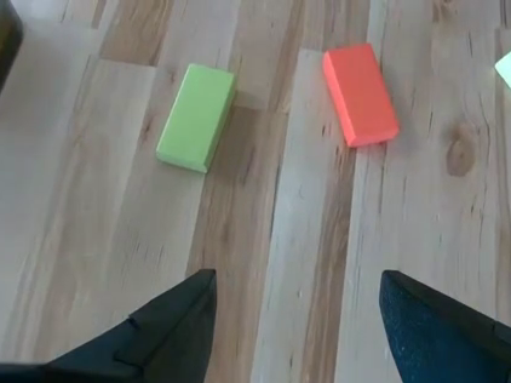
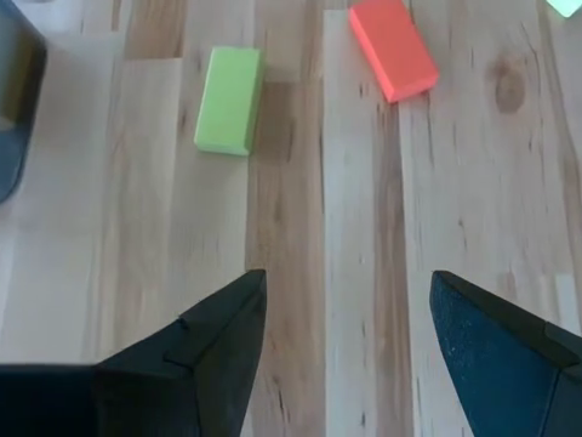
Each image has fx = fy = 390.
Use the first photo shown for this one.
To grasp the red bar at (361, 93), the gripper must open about 3.2 centimeters.
